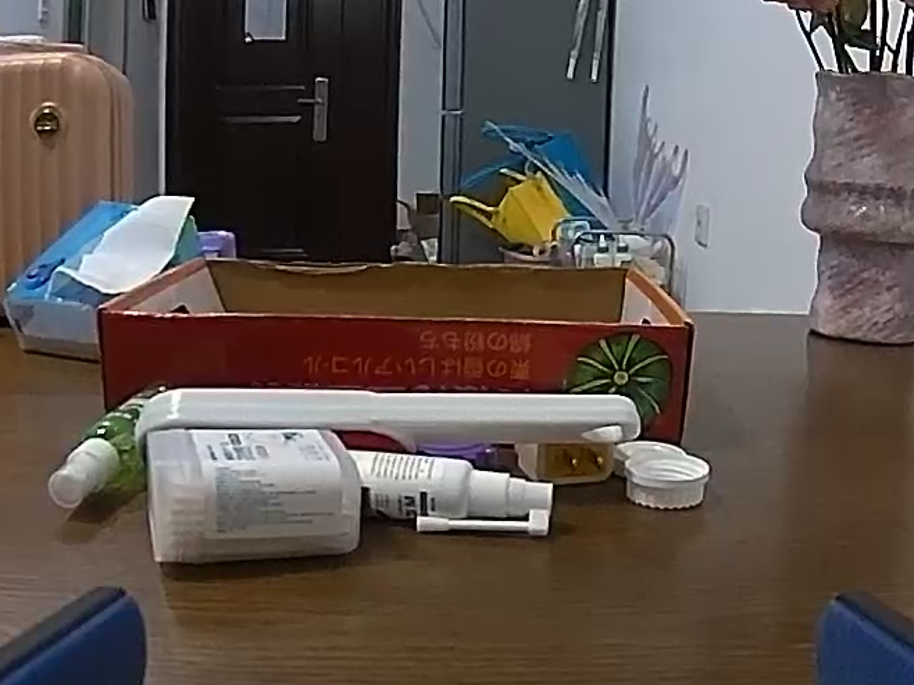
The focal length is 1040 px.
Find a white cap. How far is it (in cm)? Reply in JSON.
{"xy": [664, 475], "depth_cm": 48.0}
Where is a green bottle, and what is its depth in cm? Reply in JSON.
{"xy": [102, 452], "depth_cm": 46.1}
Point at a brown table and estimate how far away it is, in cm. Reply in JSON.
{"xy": [622, 646], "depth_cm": 35.1}
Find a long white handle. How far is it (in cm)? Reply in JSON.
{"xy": [393, 417], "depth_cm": 46.7}
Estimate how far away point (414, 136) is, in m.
5.117
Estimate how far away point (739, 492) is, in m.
0.504
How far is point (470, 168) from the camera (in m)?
3.411
